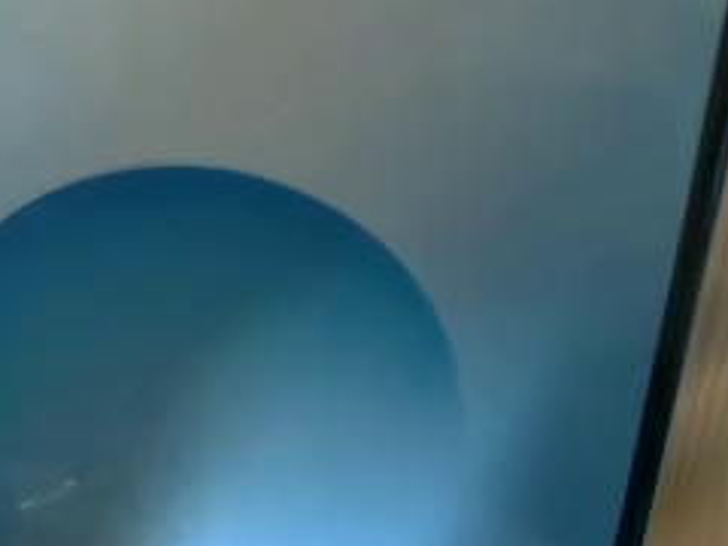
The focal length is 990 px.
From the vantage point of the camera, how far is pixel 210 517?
8.3cm

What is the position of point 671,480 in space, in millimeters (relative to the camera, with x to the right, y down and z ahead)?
(96, 66, 331)

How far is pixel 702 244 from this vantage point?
0.260 ft

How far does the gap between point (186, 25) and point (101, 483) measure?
39mm

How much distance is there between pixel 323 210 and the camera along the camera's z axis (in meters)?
0.075

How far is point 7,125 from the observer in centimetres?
7.0

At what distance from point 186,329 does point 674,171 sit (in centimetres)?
3.8

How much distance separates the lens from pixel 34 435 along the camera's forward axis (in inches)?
3.10

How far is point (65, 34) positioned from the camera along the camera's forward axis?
6.8 cm

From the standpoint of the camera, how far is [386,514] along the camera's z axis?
85 mm

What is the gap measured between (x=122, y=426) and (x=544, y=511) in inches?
1.42

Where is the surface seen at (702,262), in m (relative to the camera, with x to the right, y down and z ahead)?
(0.025, -0.001, 0.080)

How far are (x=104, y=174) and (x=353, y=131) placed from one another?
0.019m

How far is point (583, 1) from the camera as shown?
0.071 metres

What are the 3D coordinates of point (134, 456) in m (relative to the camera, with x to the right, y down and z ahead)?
(-0.019, 0.015, 0.080)

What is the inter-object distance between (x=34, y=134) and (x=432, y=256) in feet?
0.102

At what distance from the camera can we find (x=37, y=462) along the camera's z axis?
80mm
